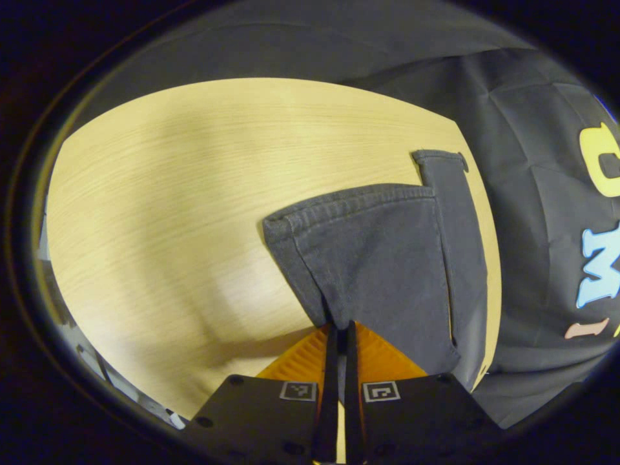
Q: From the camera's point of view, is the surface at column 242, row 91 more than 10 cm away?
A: yes
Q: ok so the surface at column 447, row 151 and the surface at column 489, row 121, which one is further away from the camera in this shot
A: Measured from the camera, the farther of the surface at column 447, row 151 and the surface at column 489, row 121 is the surface at column 489, row 121.
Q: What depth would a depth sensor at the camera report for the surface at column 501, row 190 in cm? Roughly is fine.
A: The surface at column 501, row 190 sits 53 cm from the camera.
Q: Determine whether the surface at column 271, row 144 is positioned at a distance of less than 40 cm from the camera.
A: yes
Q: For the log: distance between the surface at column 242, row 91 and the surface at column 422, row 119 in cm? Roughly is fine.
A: distance from the surface at column 242, row 91 to the surface at column 422, row 119 is roughly 35 cm
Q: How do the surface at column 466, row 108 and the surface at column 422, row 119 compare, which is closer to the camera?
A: Of the surface at column 466, row 108 and the surface at column 422, row 119, the lower depth value goes to the surface at column 422, row 119.
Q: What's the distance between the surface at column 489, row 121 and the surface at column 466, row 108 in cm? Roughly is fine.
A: distance from the surface at column 489, row 121 to the surface at column 466, row 108 is roughly 12 cm
